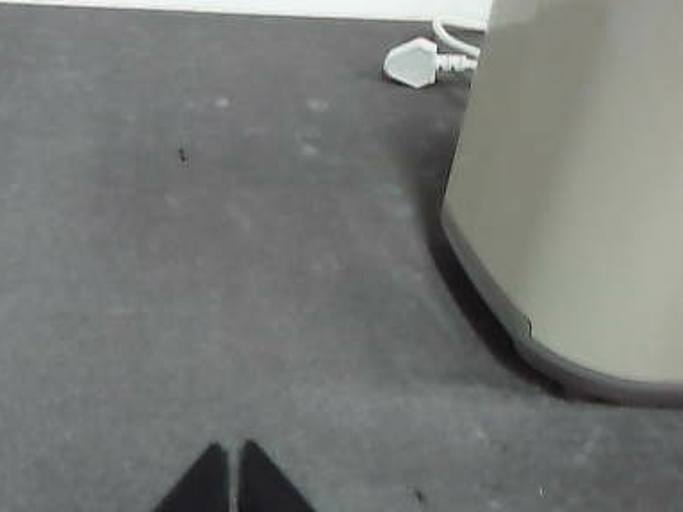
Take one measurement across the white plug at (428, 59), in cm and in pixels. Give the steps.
Real size ≈ 3.0 cm
Endpoints: (421, 38), (435, 79)
Apparent size = √((435 - 421)² + (79 - 38)²) = 43 px
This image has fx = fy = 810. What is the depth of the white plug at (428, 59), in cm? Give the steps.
Distance from the camera = focal length · real size / apparent size = 810 · 3.0 / 43 = 56.5 cm
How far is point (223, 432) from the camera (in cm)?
29.1
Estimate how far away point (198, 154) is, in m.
0.48
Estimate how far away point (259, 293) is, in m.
0.36
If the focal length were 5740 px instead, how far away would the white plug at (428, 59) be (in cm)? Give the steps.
Distance from the camera = focal length · real size / apparent size = 5740 · 3.0 / 43 = 400.5 cm
